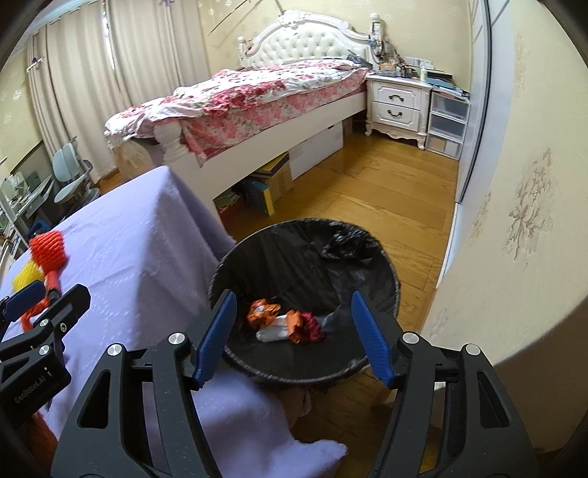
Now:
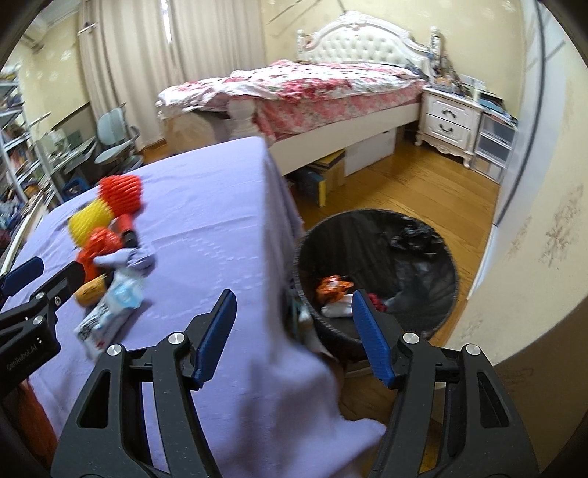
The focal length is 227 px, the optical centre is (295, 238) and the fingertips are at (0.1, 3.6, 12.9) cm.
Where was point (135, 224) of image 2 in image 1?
[60, 280]
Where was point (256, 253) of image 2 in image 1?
[128, 308]
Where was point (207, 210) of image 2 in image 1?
[105, 262]
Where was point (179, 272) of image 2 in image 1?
[82, 328]
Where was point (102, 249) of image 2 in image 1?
[34, 309]
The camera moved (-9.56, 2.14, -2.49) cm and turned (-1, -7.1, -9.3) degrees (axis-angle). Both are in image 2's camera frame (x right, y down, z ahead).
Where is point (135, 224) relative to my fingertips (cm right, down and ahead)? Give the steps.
In image 1: (60, 280)
Lens distortion: too large to triangulate
Depth by eye ≈ 24.9 cm
Right of the camera ≈ -21.4 cm
Down from the camera ≈ -1.8 cm
From the fingertips = (right, down, depth) − fingertips = (-21.4, -1.8, 24.9) − (0.1, 3.6, 12.9) = (-21.5, -5.4, 12.0) cm
Between the fingers? no
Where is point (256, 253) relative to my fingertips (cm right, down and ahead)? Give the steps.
In image 1: (128, 308)
Lens distortion: too large to triangulate
Depth by eye ≈ 18.9 cm
Right of the camera = (x − centre x) × depth ÷ focal length = (256 − 295) × 18.9 ÷ 227 = -3.2 cm
Down from the camera = (y − centre y) × depth ÷ focal length = (253 − 238) × 18.9 ÷ 227 = 1.2 cm
From the fingertips = (right, down, depth) − fingertips = (-3.2, 1.2, 18.9) − (0.1, 3.6, 12.9) = (-3.3, -2.4, 6.0) cm
Between the fingers? no
